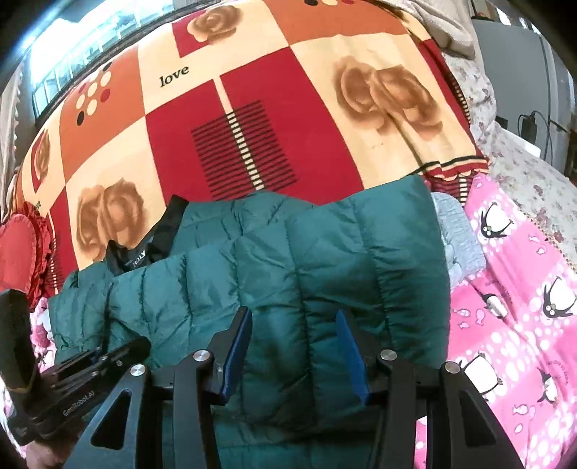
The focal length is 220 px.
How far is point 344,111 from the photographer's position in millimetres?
268

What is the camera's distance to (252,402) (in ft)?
0.406

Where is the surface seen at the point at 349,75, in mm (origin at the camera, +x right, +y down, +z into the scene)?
(91, -280, 254)

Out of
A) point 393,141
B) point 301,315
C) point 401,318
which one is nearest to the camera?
point 401,318

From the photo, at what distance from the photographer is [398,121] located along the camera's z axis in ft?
0.880

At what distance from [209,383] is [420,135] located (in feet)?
1.243

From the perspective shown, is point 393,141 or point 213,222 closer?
point 213,222

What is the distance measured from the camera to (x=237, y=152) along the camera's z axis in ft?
0.922

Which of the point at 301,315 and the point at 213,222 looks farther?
the point at 213,222

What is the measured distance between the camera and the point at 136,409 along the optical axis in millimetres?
43

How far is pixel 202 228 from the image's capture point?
24.9cm

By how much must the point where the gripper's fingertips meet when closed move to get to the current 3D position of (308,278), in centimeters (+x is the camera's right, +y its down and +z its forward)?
(1.0, -2.3, 1.0)

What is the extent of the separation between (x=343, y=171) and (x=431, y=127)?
0.175 metres

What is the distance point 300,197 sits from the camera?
11.54 inches

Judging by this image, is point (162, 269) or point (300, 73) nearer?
point (162, 269)

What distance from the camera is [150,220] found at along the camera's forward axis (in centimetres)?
29.0

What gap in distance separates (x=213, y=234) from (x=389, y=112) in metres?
0.314

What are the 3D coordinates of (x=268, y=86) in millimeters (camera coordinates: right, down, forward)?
(-33, -250, 258)

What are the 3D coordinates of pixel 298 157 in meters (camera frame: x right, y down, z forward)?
(0.011, -0.134, 0.283)

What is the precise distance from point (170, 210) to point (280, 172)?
0.517ft

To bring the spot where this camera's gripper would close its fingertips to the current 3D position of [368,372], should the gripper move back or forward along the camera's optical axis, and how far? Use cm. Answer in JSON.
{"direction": "back", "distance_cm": 6.2}

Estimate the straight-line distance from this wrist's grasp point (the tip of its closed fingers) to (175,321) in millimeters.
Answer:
105

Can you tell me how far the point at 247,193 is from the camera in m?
0.292

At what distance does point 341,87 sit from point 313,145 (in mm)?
113

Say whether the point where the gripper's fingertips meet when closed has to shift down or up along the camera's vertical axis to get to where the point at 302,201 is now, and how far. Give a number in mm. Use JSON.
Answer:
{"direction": "up", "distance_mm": 101}

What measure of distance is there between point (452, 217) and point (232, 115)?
33.1 centimetres

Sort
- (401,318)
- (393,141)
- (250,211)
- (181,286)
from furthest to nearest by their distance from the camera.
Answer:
1. (393,141)
2. (250,211)
3. (181,286)
4. (401,318)
